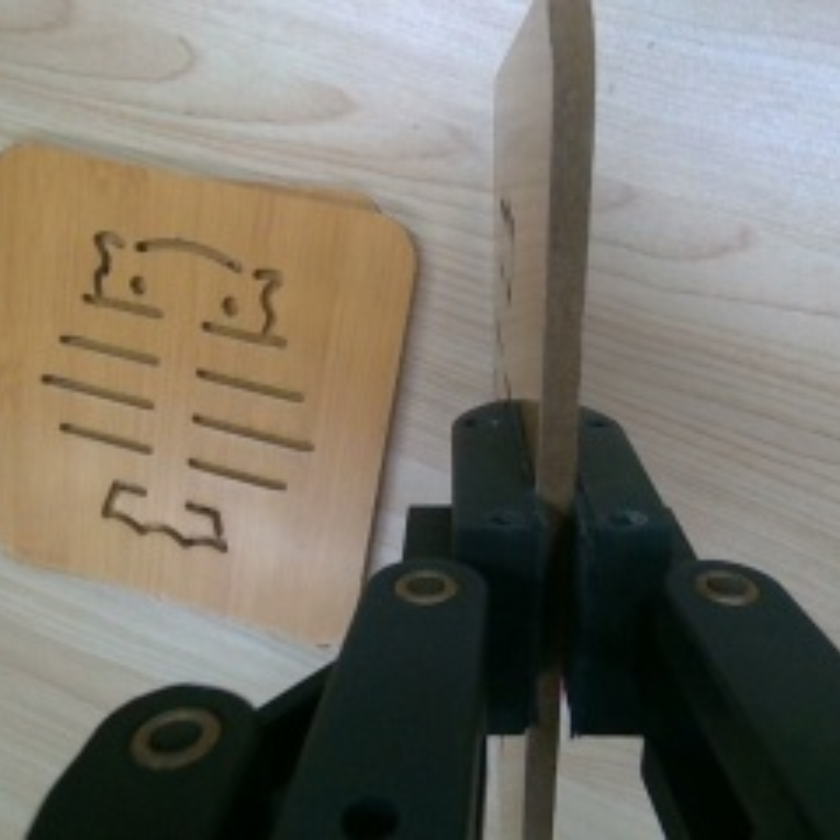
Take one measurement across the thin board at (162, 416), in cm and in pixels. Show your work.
Real span: about 13.7 cm
Endpoints: (135, 585), (202, 178)
Span in pixels = sqrt((202 - 135)^2 + (585 - 178)^2) = 412 px
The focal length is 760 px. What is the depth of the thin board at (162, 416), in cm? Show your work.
Depth = focal length * real span / span in pixels = 760 * 13.7 / 412 = 25.3 cm
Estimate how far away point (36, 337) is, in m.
0.245
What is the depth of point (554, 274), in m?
0.080
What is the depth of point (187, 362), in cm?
23.6
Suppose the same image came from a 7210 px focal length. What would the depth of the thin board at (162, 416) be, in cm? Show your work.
Depth = focal length * real span / span in pixels = 7210 * 13.7 / 412 = 239.8 cm
